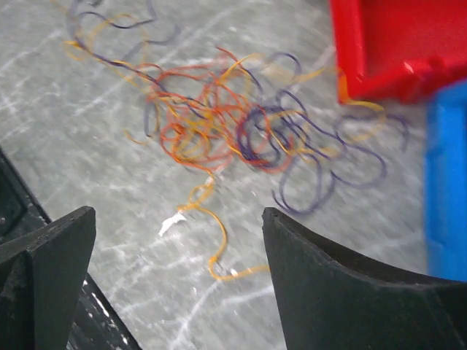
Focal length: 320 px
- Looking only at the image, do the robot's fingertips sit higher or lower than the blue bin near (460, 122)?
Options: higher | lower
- lower
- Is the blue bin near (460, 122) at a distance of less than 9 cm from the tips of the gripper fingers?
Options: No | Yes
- No
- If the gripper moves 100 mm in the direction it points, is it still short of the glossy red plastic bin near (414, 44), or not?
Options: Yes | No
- Yes
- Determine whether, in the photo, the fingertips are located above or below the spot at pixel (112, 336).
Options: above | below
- above
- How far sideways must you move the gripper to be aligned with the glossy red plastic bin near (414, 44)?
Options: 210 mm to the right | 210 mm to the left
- 210 mm to the right
